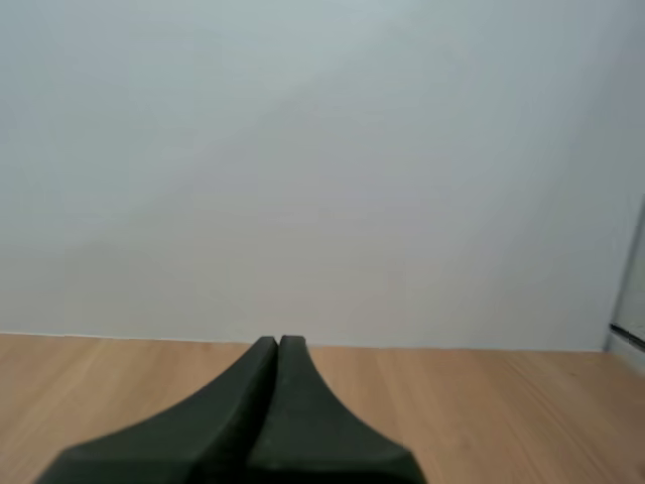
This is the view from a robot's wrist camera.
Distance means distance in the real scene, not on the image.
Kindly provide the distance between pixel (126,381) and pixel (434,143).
~16 in
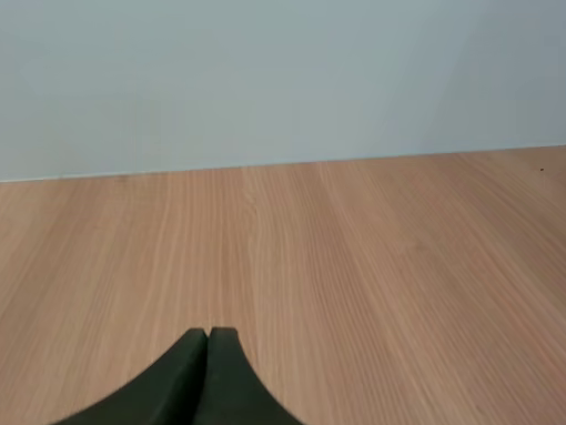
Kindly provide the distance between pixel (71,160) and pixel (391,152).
~14 in
